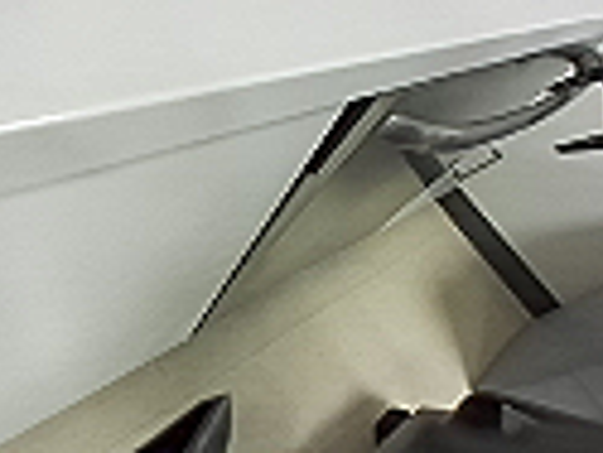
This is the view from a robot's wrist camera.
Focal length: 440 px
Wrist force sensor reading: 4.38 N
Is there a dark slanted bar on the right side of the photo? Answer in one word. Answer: Yes
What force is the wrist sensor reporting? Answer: 4.38 N
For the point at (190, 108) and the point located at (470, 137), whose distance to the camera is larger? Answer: the point located at (470, 137)
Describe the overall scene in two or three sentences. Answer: A large pale panel fills the left and upper part of the view, tilted above a beige surface. On the right there is a curved, shiny grey piece near a dark slanted bar. Dark shapes, probably parts of the gripper, poke in along the bottom edge.
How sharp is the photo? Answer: Blurry and low-resolution
